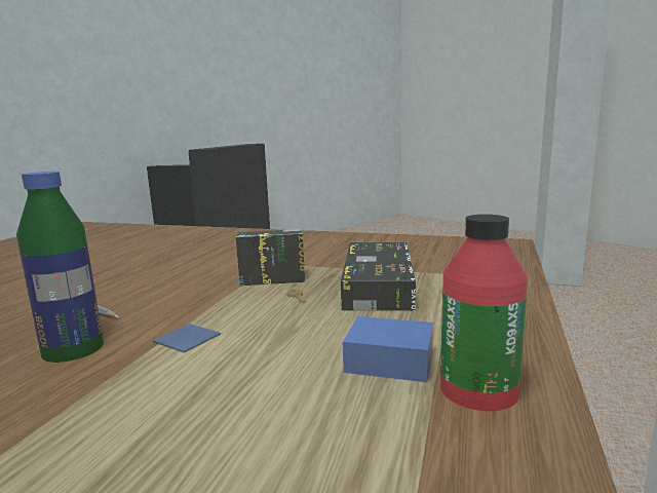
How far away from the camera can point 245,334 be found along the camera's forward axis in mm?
490

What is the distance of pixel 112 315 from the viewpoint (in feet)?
1.78

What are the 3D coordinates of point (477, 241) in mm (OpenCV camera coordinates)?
(106, -3, 336)

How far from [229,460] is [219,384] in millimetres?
98

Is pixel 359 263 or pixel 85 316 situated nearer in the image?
pixel 85 316

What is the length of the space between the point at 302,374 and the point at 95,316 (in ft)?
0.72

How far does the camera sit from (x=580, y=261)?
230.4cm

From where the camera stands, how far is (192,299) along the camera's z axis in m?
0.60

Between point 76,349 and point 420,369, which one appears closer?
point 420,369

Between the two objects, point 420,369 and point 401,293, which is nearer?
point 420,369

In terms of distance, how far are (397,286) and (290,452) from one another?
258 mm

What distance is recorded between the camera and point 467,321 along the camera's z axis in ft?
1.10

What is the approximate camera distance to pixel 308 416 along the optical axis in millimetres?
347

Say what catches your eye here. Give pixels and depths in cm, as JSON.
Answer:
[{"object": "box", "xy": [270, 257], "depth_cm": 63.3}, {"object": "bottle", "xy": [58, 272], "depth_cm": 42.7}, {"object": "tile", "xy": [187, 338], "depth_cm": 48.0}]

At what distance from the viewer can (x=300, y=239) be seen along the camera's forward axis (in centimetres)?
63.1

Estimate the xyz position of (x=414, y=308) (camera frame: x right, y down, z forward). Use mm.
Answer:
(97, 70, 533)

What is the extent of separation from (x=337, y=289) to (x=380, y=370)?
0.742 ft

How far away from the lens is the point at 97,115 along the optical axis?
2.48 meters
